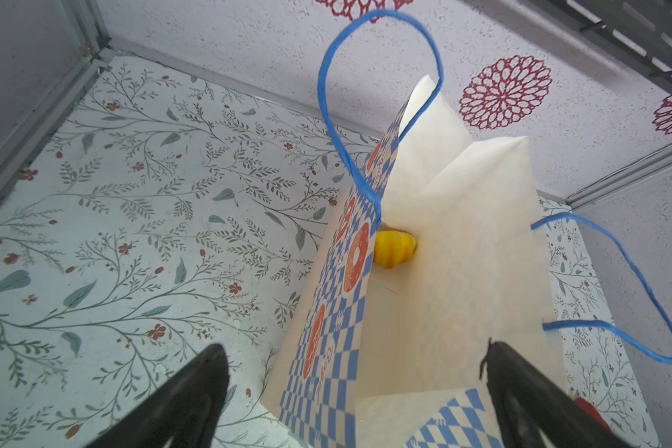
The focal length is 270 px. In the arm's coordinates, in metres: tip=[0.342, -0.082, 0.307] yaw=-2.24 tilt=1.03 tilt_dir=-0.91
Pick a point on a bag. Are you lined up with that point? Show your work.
Bag: at (457, 258)
Spot straight below the gripper: (269, 369)
Error right in the picture ~ 0.181 m
Error up in the picture ~ 0.103 m
Picture right, in the arm's axes = (cos(yaw), sin(yaw)) = (cos(-2.24), sin(-2.24)) = (-0.620, -0.784)
Picture up, in the arm's axes = (-sin(yaw), cos(yaw)) = (0.784, -0.620)
Move = error right * picture right + error up * picture up = 0.181 * (-0.620, -0.784) + 0.103 * (0.784, -0.620) = (-0.031, -0.206) m
New position = tip + move = (0.342, -0.082) + (-0.031, -0.206) = (0.311, -0.288) m
Distance to move = sqrt((-0.031)**2 + (-0.206)**2) = 0.208 m
Lined up (within 0.02 m)? 0.208 >= 0.02, so no
